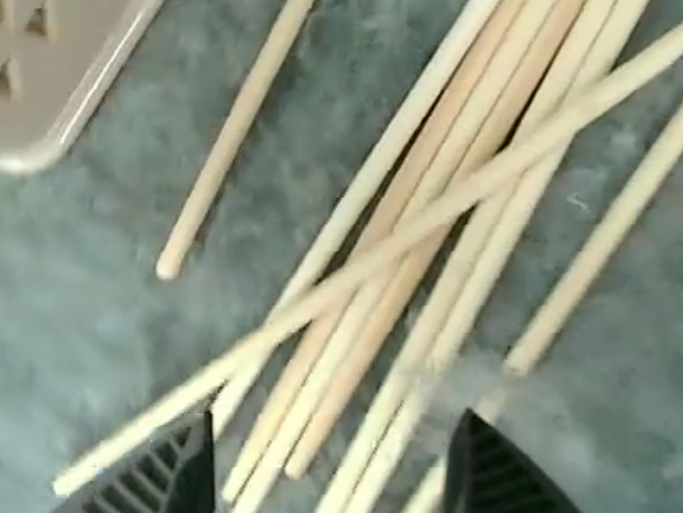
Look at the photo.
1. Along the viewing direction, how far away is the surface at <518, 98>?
157 mm, roughly.
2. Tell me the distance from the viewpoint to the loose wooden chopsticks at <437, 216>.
Estimated at 160 mm.
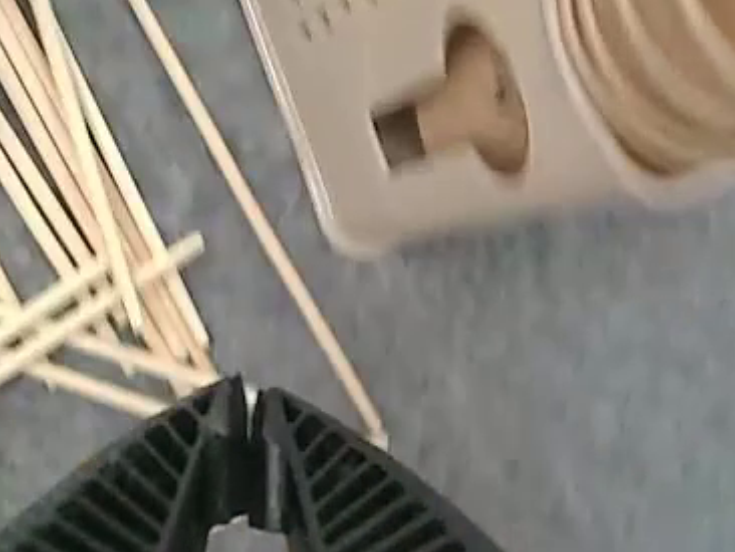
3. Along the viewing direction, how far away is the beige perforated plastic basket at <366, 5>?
283 mm, roughly.
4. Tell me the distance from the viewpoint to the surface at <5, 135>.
Estimated at 297 mm.
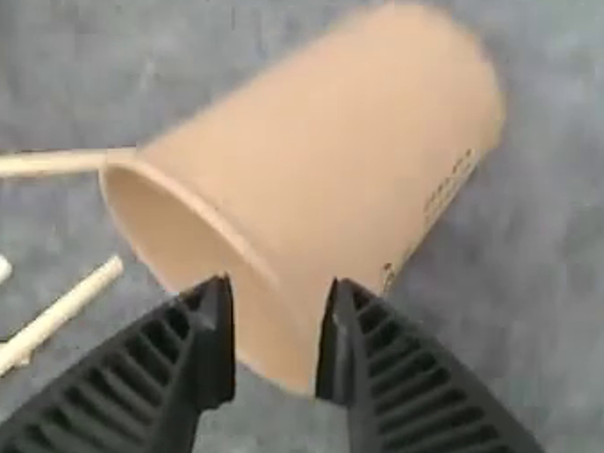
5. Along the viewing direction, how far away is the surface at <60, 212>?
229 mm, roughly.
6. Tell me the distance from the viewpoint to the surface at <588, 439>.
Estimated at 221 mm.
